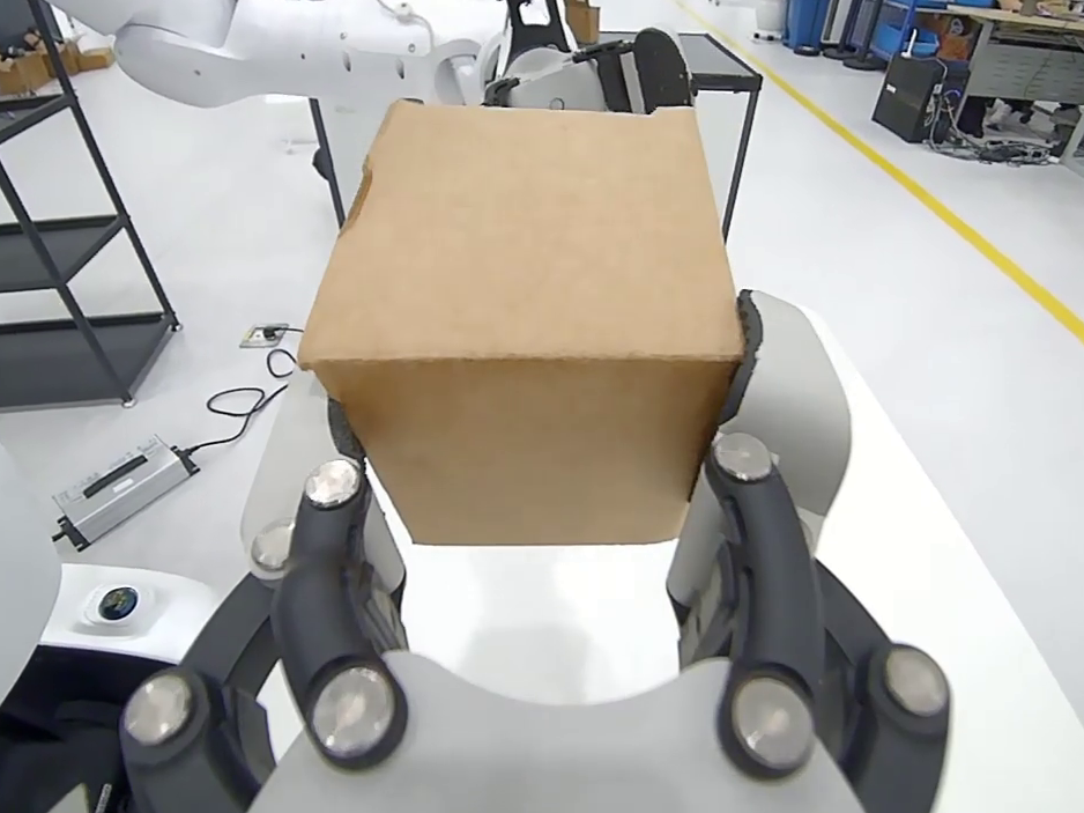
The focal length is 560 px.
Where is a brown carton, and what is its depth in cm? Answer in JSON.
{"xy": [520, 324], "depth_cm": 10.0}
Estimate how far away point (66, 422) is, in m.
1.373
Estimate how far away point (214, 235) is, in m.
2.116
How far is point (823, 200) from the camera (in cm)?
251.8
